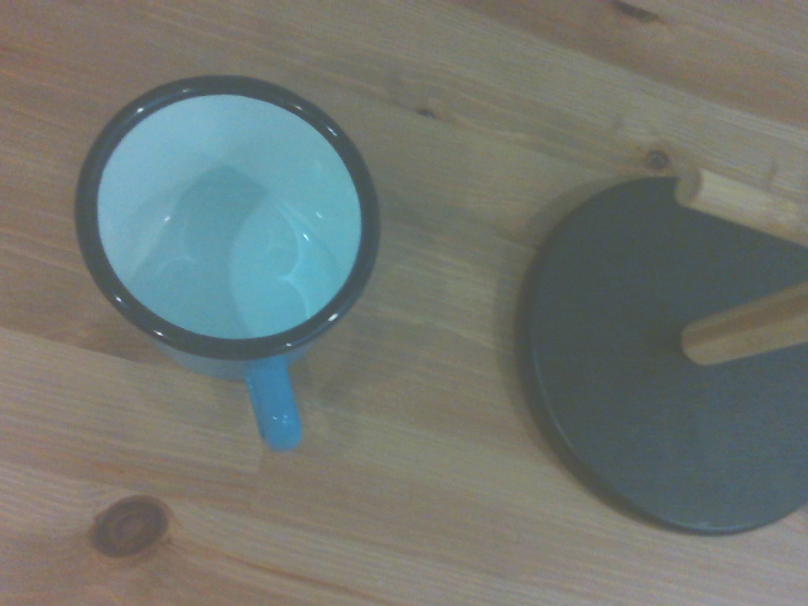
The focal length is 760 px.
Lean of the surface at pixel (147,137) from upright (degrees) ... 4
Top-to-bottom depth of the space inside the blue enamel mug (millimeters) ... 70
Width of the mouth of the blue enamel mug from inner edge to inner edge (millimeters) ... 83
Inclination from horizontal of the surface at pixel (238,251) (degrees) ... 8
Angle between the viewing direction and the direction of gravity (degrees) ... 19
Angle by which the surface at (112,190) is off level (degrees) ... 88
